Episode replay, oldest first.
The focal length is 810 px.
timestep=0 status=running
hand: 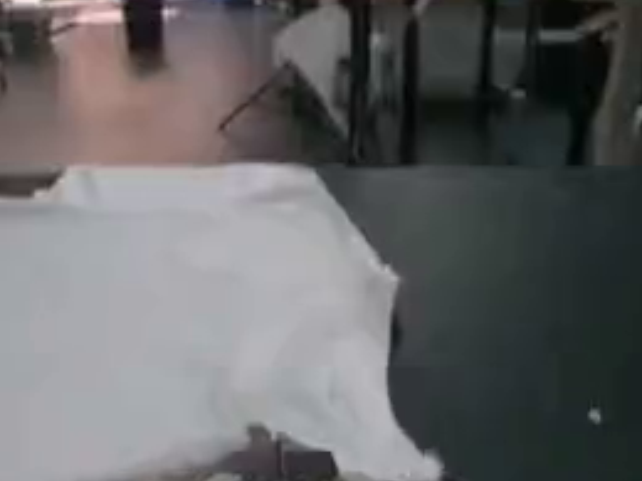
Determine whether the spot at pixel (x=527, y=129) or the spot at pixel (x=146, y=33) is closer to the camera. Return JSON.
{"estimate": "spot at pixel (x=527, y=129)"}
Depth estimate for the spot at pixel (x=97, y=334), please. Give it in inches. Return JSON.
{"estimate_in": 15.7}
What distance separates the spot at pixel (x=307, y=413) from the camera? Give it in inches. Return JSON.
{"estimate_in": 13.3}
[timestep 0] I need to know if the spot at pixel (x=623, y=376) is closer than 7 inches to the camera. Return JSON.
{"estimate": false}
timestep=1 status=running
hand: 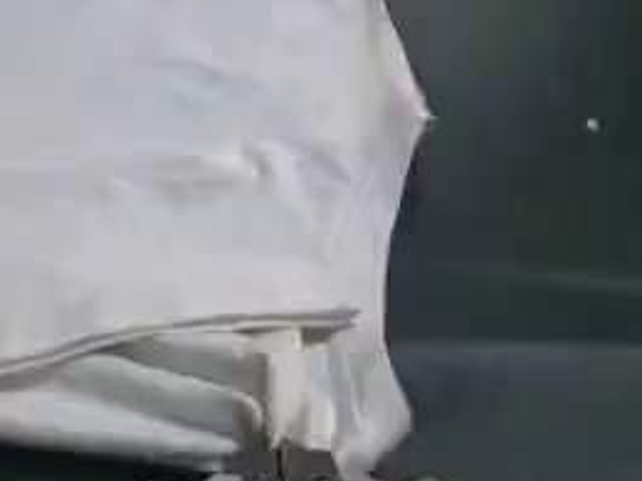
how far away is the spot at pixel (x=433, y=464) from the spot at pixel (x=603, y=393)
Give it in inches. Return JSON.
{"estimate_in": 2.6}
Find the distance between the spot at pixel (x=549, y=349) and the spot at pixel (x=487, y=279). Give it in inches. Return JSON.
{"estimate_in": 1.4}
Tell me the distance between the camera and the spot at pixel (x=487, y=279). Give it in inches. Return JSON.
{"estimate_in": 12.0}
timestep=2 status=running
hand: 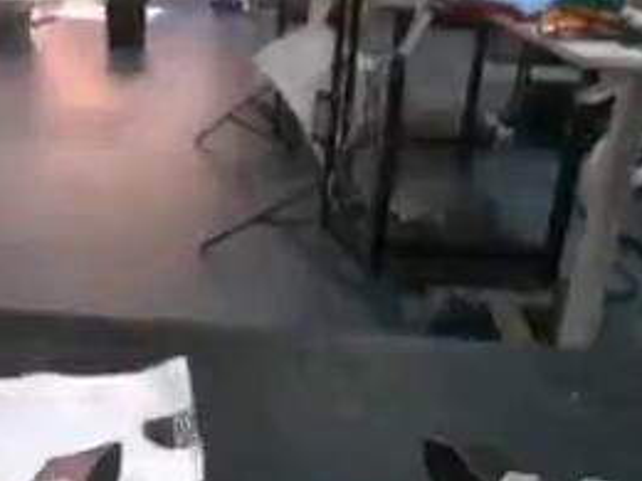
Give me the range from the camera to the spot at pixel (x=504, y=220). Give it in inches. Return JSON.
{"estimate_in": 116.3}
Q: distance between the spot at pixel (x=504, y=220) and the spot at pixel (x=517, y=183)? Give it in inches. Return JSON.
{"estimate_in": 16.9}
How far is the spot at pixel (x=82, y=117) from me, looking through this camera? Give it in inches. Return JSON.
{"estimate_in": 148.2}
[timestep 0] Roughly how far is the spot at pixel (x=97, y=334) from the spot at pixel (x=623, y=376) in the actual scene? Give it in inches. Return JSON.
{"estimate_in": 10.1}
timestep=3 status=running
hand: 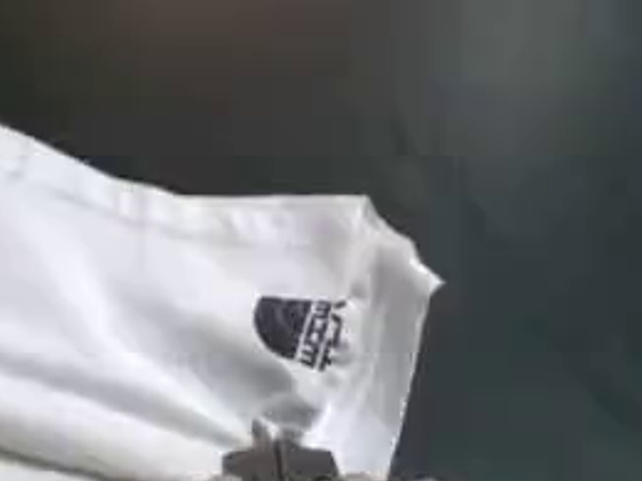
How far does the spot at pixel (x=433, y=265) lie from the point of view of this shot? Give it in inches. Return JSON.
{"estimate_in": 12.1}
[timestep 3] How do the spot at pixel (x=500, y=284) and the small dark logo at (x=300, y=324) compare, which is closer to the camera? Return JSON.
{"estimate": "small dark logo at (x=300, y=324)"}
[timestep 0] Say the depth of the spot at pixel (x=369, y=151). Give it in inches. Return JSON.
{"estimate_in": 105.1}
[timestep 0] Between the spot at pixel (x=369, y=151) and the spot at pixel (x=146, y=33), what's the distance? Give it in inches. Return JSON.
{"estimate_in": 127.9}
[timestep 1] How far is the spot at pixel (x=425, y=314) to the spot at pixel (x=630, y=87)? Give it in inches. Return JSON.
{"estimate_in": 7.7}
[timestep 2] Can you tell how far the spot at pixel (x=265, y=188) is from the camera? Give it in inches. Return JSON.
{"estimate_in": 120.0}
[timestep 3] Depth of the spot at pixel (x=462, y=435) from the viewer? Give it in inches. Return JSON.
{"estimate_in": 9.9}
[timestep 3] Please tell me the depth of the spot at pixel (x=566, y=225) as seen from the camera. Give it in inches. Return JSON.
{"estimate_in": 13.3}
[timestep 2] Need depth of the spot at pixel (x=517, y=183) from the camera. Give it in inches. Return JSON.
{"estimate_in": 131.2}
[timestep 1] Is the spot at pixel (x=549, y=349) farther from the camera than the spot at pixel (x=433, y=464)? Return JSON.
{"estimate": true}
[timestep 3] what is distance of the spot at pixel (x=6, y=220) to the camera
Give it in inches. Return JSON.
{"estimate_in": 10.7}
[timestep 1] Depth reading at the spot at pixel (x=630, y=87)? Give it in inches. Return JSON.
{"estimate_in": 16.2}
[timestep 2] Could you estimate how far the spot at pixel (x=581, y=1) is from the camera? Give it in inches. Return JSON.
{"estimate_in": 64.6}
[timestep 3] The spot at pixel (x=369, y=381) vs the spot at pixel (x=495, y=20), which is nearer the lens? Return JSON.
{"estimate": "spot at pixel (x=369, y=381)"}
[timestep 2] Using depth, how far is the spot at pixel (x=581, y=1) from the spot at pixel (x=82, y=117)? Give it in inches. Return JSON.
{"estimate_in": 105.9}
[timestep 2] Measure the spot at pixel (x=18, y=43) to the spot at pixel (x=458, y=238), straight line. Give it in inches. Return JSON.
{"estimate_in": 143.7}
